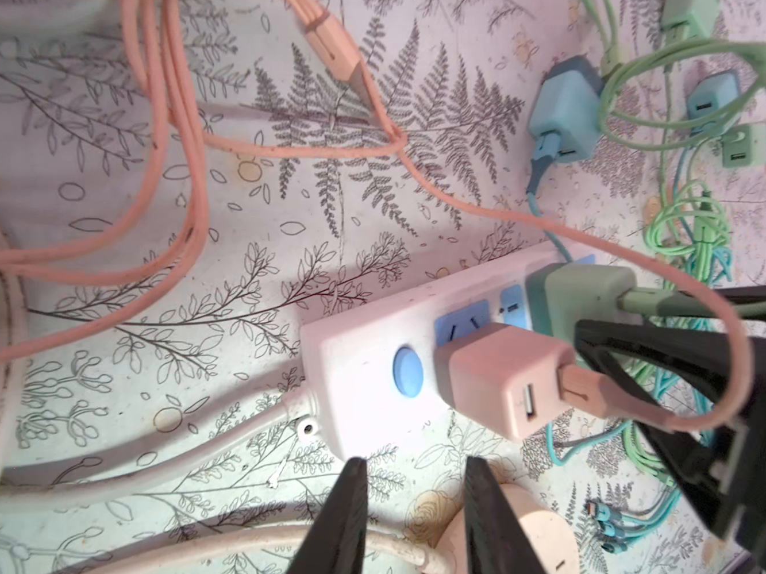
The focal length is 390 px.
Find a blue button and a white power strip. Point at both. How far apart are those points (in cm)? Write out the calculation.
Blue button: pixel (405, 363), depth ≈ 16.1 cm
White power strip: pixel (367, 416), depth ≈ 15.5 cm
Gap in the image plane ≈ 2.4 cm
Depth gap = 16.1 - 15.5 = 0.6 cm
Straight-line distance = sqrt(gap in the image plane^2 + depth gap^2) = sqrt(2.4^2 + 0.6^2) = 2.5 cm
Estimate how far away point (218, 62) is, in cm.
15.0
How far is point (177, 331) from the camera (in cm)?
14.5
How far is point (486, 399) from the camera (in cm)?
14.4
